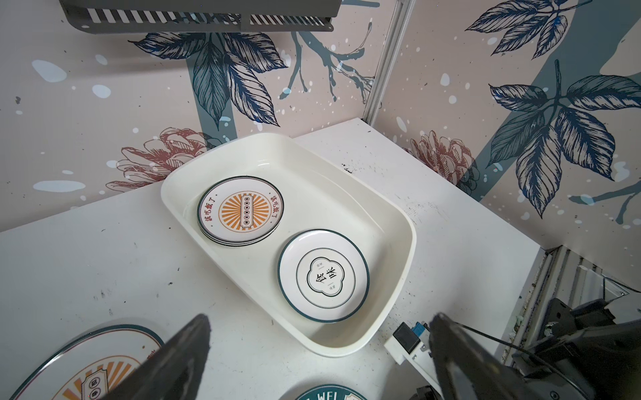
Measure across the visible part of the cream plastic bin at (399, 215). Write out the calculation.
Real size ≈ 47.0 cm
Opposite edges: (205, 153), (390, 309)
Size in the image = sqrt((390 - 205)^2 + (309 - 153)^2) = 242 px
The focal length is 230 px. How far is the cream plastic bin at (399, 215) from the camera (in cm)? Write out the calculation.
Depth = focal length * real size / size in the image = 230 * 47.0 / 242 = 44.7 cm
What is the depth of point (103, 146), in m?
0.451
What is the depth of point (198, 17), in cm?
31.2
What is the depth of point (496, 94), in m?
0.612
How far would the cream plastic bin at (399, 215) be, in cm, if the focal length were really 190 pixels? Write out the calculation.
Depth = focal length * real size / size in the image = 190 * 47.0 / 242 = 36.9 cm
